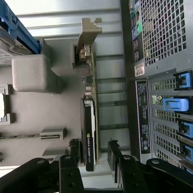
Q: Depth order question: does the point at (100,124) come after the silvery metal end bracket at (89,28) going away from the camera?
A: Yes.
Q: Find the depth of the point at (149,53). Reply in plain English.
A: Maybe 8.0 inches.
Q: Find the real distance, not the image one, between the point at (78,132) and the silvery metal end bracket at (89,28). Reply in plain English.
A: I get 6.8 inches.
Q: For this image, is the point at (103,141) less than 7.5 inches away from the camera?
A: No.
Q: Could you estimate how far the point at (78,132) is from the camera? Reply in plain English.
A: 10.4 inches, roughly.
Q: Camera distance of the point at (136,113)? Reply in plain English.
A: Estimated at 10.3 inches.
Q: Checking: how far is the point at (150,84) from my camera right now? Reply in plain English.
A: I'd estimate 9.9 inches.
